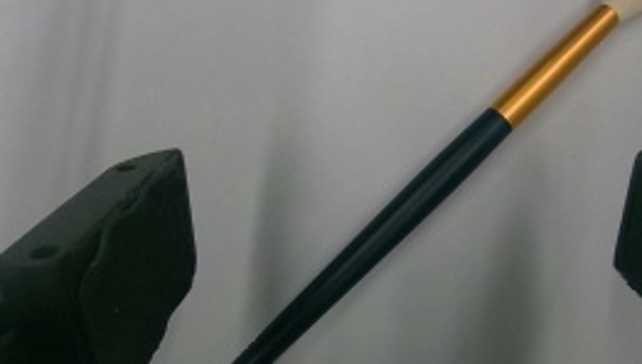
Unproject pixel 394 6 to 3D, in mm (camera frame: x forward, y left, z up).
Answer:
(126, -18, 41)

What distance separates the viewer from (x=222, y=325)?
122 millimetres

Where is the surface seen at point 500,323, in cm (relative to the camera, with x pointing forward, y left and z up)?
(11.8, -4.1, -3.2)

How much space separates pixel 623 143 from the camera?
12.0 cm

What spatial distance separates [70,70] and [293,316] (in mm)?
76

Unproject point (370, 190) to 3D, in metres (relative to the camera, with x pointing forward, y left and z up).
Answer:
(0.122, -0.012, -0.002)

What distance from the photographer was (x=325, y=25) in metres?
0.126

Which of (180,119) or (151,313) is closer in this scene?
(151,313)

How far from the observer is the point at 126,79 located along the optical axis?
5.04 inches

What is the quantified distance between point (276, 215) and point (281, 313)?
22 mm

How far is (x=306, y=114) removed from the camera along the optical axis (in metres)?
0.125

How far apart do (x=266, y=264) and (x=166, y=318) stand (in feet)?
0.108

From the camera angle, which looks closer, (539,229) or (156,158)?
(156,158)

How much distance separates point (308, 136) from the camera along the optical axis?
0.124m

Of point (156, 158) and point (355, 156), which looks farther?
point (355, 156)

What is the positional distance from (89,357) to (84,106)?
0.240 feet

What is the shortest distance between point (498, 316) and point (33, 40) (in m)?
0.124

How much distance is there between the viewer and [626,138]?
120 mm

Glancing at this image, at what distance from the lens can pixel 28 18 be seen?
0.428 feet

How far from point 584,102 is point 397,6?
0.049 metres

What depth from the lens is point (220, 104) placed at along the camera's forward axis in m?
0.126
